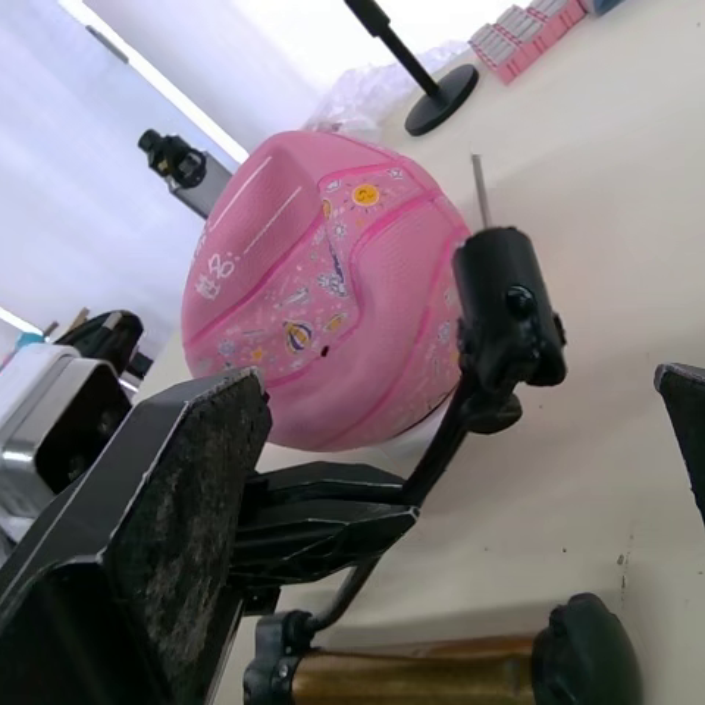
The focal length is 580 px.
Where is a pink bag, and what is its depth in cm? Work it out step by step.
Location: (322, 285)
Edge pixels: (312, 450), (335, 135)
Apparent size = sqrt((335 - 312)^2 + (450 - 135)^2) = 316 px
Physical size: about 15.5 cm
Distance from the camera = focal length * physical size / apparent size = 580 * 15.5 / 316 = 28.4 cm
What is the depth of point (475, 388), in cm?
13.2
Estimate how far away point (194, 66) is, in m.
0.904
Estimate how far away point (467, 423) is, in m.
0.141
